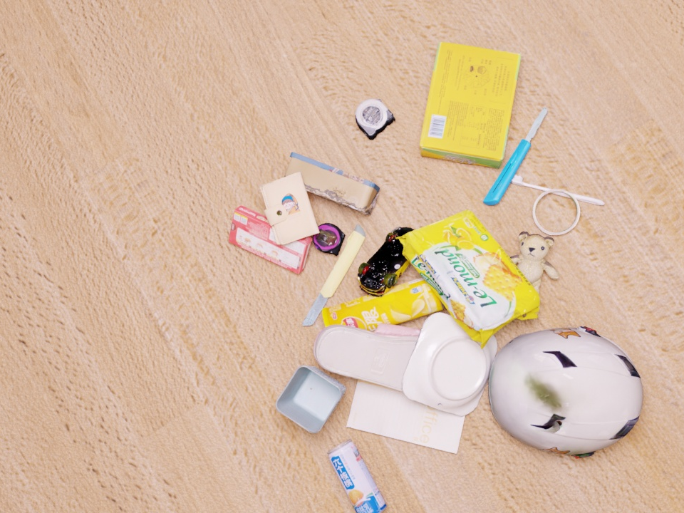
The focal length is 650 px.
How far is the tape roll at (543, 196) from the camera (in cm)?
120.9
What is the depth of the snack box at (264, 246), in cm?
121.6
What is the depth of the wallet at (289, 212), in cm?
116.8
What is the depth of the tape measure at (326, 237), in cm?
122.3
